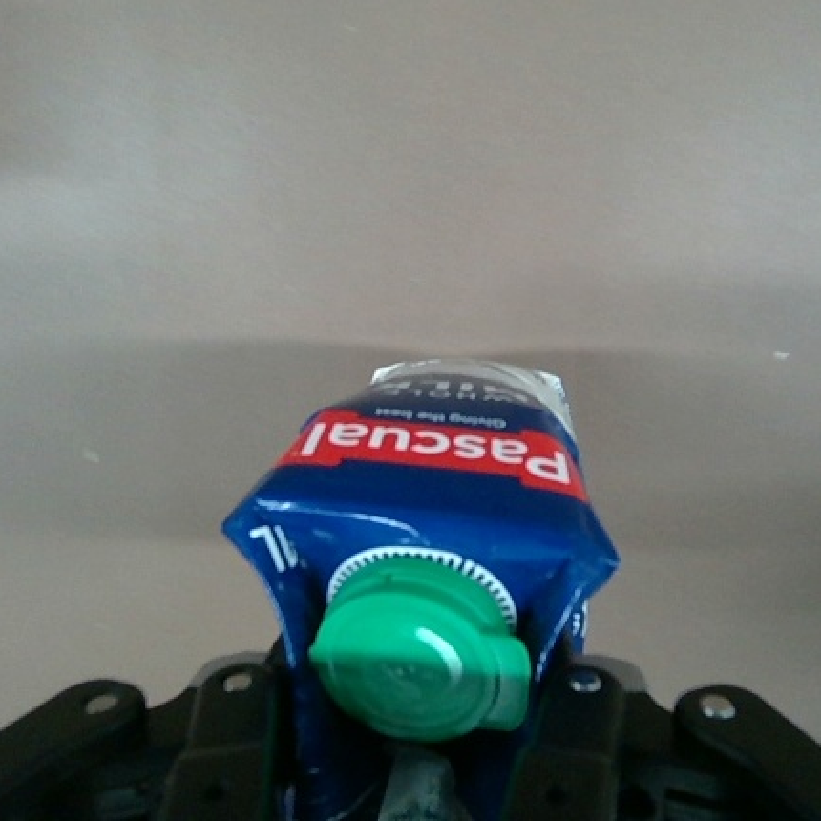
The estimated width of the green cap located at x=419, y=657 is 3 cm.
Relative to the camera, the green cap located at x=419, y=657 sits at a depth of 11 cm.
